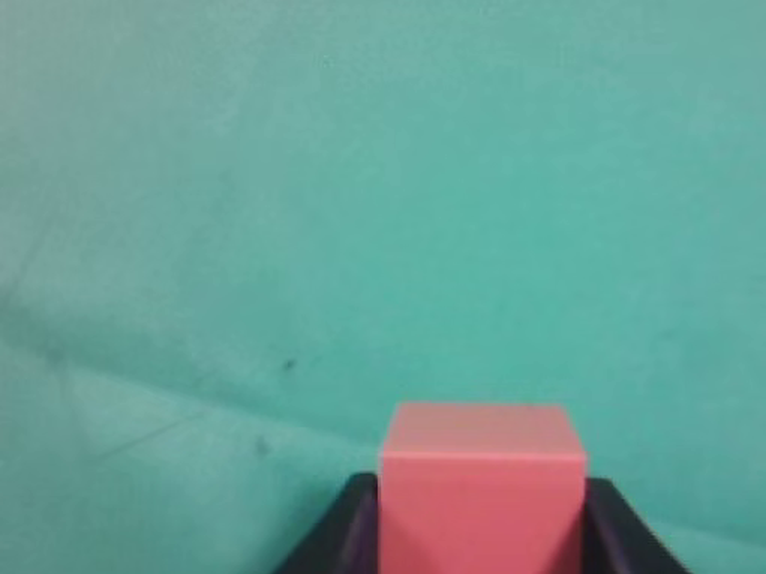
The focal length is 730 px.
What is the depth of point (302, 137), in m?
0.20
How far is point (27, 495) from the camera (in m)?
0.20
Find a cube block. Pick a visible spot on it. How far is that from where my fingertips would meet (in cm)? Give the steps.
Where the fingertips would meet: at (475, 482), depth: about 12.1 cm
Cube block: at (481, 481), depth: about 10.3 cm
Forward = object depth - fingertip depth = 10.3 - 12.1 = -1.8 cm
Right of the fingertips: about 0.1 cm
Down from the fingertips: about -0.4 cm
Straight-line distance = sqrt(forward^2 + right^2 + down^2) = sqrt((-1.8)^2 + 0.1^2 + (-0.4)^2) = 1.8 cm
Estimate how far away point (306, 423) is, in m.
0.20
